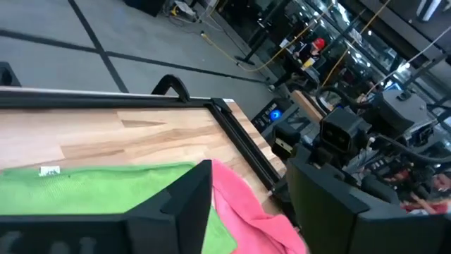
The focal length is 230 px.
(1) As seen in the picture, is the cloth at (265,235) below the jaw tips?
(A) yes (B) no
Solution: (A) yes
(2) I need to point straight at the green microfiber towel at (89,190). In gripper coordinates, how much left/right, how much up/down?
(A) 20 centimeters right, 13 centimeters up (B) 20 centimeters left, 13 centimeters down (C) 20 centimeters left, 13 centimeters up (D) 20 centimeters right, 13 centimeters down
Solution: (B) 20 centimeters left, 13 centimeters down
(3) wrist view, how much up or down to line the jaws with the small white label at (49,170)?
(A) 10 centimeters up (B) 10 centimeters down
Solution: (B) 10 centimeters down
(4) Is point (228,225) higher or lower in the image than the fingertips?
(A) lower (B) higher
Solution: (A) lower
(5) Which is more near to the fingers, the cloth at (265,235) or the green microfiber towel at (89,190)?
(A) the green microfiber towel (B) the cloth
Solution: (A) the green microfiber towel
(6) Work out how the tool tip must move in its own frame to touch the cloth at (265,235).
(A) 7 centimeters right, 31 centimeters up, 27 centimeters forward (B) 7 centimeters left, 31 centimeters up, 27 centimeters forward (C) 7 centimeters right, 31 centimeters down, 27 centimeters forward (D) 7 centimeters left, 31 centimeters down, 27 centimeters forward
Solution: (C) 7 centimeters right, 31 centimeters down, 27 centimeters forward
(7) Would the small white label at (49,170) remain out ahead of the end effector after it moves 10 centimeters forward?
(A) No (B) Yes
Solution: (B) Yes
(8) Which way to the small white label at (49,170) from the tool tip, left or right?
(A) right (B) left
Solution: (B) left
